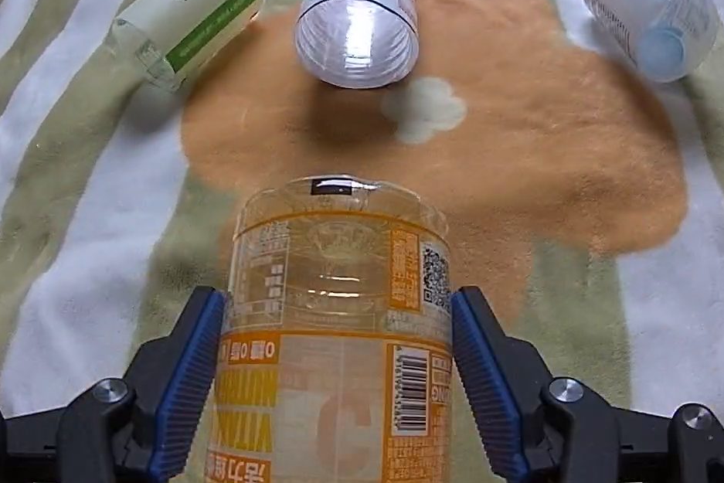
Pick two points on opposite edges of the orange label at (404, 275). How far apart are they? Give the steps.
True size ≈ 1.8 cm
Edge pixels: (404, 229), (404, 310)
Size in pixels = 310 - 229 = 81 px
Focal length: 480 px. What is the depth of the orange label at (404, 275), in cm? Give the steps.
Distance = focal length · true size / size in pixels = 480 · 1.8 / 81 = 10.7 cm
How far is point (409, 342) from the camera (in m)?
0.091
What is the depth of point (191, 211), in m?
0.228
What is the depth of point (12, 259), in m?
0.233
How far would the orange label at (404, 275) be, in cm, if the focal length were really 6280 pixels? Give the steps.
Distance = focal length · true size / size in pixels = 6280 · 1.8 / 81 = 139.6 cm
